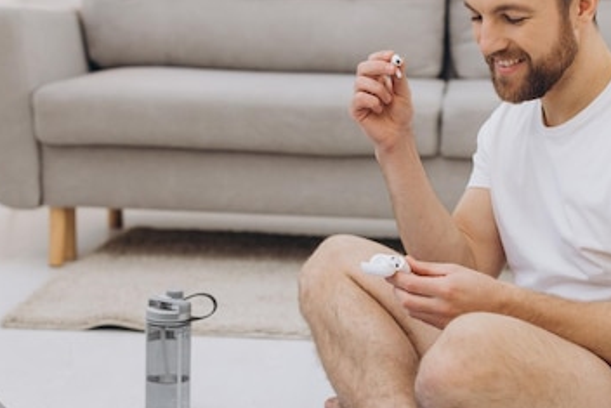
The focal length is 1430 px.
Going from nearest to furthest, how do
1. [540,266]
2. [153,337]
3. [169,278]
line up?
[540,266] < [153,337] < [169,278]

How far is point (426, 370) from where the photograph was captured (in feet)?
5.71

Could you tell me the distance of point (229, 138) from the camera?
3455 mm

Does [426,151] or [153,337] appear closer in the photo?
[153,337]

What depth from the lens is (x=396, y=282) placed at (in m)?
1.79

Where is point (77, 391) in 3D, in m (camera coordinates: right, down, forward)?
(-0.40, 0.33, 2.51)

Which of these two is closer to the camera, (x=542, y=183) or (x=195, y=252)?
(x=542, y=183)

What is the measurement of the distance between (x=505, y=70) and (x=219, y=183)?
177 cm

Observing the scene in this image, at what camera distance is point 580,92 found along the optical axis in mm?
1867

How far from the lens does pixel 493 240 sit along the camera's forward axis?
6.75 feet

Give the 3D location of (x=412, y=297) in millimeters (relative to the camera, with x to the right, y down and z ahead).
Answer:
(133, 117, 1771)

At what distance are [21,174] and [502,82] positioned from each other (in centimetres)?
197

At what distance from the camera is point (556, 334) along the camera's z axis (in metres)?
1.75

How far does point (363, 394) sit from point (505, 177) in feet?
1.21

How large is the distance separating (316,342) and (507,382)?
0.48 metres

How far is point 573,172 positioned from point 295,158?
1681 mm

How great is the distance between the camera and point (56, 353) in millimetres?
2741

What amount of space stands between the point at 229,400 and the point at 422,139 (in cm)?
114

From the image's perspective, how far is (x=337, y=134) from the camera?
3412mm

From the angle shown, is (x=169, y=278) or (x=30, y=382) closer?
(x=30, y=382)

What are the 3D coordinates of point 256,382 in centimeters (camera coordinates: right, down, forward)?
(-9, 32, 258)

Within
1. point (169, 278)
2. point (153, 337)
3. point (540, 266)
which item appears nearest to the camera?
point (540, 266)

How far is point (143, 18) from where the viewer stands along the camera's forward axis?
396cm
